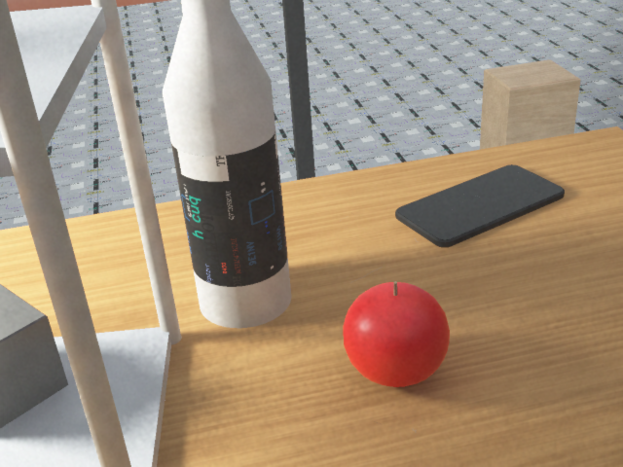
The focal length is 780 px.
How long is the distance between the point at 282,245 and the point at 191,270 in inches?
4.71

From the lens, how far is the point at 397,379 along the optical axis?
0.52 metres

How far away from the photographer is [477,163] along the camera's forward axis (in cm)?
82.1

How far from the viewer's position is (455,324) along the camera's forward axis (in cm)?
59.8

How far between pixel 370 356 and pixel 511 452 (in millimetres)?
106

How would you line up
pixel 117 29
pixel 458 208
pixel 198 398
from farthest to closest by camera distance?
pixel 458 208
pixel 198 398
pixel 117 29

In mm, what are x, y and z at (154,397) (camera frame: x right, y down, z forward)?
(-107, 112, 533)

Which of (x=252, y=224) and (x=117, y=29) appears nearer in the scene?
(x=117, y=29)

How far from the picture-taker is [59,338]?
0.59 meters

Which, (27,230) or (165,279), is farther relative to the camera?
(27,230)

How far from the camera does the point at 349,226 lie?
73.1cm

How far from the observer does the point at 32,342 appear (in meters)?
0.51

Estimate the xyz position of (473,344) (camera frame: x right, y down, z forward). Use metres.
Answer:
(0.120, 0.082, 0.577)

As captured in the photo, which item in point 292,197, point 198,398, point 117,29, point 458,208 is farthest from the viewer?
point 292,197

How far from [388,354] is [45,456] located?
22.8 cm

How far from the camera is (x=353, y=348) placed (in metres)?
0.52

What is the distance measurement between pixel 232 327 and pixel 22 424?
168 mm

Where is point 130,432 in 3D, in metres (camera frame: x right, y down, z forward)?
(-0.117, 0.129, 0.506)

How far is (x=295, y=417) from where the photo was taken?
525 millimetres

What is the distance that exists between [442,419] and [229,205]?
0.679ft

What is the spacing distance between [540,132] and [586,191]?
1399 millimetres

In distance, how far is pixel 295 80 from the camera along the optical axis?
208.6 centimetres
